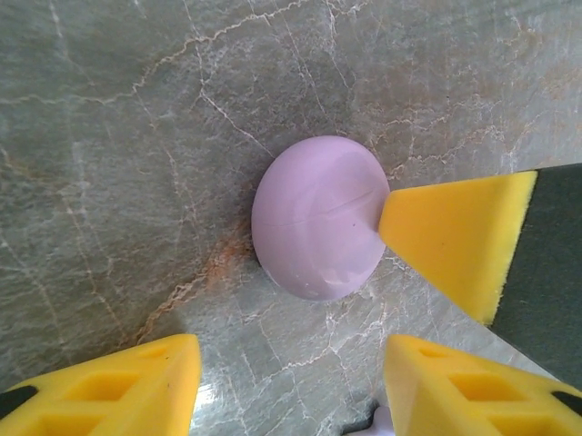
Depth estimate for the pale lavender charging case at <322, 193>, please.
9.5 cm.
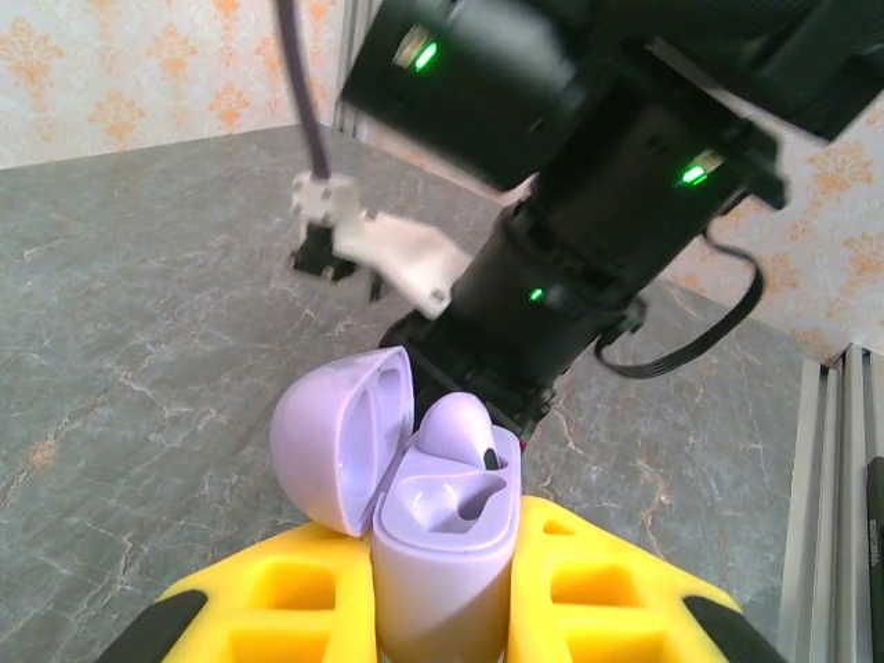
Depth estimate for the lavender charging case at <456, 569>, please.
6.6 cm.
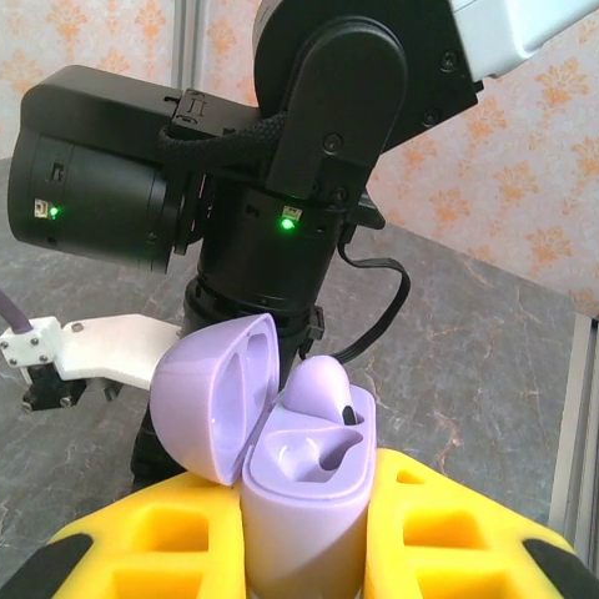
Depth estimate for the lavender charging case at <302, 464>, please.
8.0 cm.
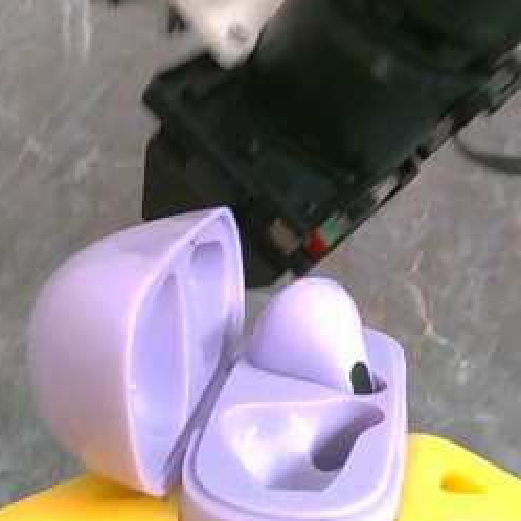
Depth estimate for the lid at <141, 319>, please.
7.2 cm.
